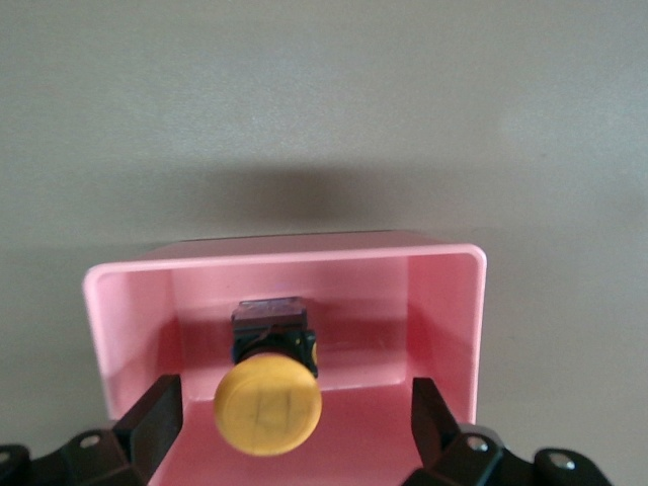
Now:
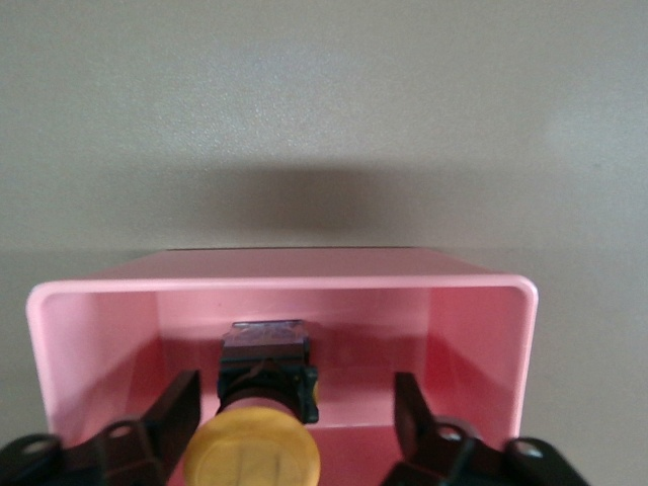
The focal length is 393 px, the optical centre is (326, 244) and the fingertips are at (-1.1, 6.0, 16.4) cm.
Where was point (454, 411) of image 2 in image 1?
[429, 366]
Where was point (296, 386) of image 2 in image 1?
[298, 347]
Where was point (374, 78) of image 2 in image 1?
[352, 87]
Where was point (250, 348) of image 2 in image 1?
[257, 320]
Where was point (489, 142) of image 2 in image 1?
[452, 138]
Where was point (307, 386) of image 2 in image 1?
[307, 347]
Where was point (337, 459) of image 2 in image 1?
[335, 414]
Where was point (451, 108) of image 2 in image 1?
[418, 111]
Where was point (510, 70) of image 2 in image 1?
[467, 76]
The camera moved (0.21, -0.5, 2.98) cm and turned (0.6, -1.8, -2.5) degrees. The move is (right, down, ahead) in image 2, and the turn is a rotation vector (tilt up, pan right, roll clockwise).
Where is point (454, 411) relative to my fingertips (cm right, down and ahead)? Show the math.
Same point in image 1: (429, 366)
Lens distortion: small
Without the rotation = (429, 366) rotated by (-0.6, 1.8, 2.5) degrees = (437, 376)
Shift in y = 376 - 411 = -35 px
Pixels from centre = 376 - 244 = 132 px
Depth = (focal length * move down - pixels from centre * move ahead) / shift = (393 * (-0.5) - 132 * 2.98) / (-35) = (-196.5 - 393.36) / (-35) = -589.86 / (-35) = 16.9 cm
Right of the camera = (x - centre x) * depth / focal length = (454 - 326) * 16.9 / 393 = 5.5 cm
Down from the camera = (y - centre y) * depth / focal length = (411 - 244) * 16.9 / 393 = 7.2 cm
From the fingertips = (right, down, depth) - fingertips = (5.5, 7.2, 16.9) - (-1.1, 6.0, 16.4) = (6.6, 1.2, 0.5) cm
Between the fingers? no
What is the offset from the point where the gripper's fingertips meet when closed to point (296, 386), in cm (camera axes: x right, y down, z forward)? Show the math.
Same point in image 1: (298, 347)
Lens distortion: small
Without the rotation = (298, 347) rotated by (-0.6, 1.8, 2.5) degrees = (306, 350)
Shift in y = 350 - 386 = -36 px
Pixels from centre = 350 - 244 = 106 px
Depth = (focal length * move down - pixels from centre * move ahead) / shift = (393 * (-0.5) - 106 * 2.98) / (-36) = (-196.5 - 315.88) / (-36) = -512.38 / (-36) = 14.2 cm
Right of the camera = (x - centre x) * depth / focal length = (296 - 326) * 14.2 / 393 = -1.1 cm
Down from the camera = (y - centre y) * depth / focal length = (386 - 244) * 14.2 / 393 = 5.1 cm
From the fingertips = (right, down, depth) - fingertips = (-1.1, 5.1, 14.2) - (-1.1, 6.0, 16.4) = (0.0, -0.9, -2.2) cm
Between the fingers? maybe
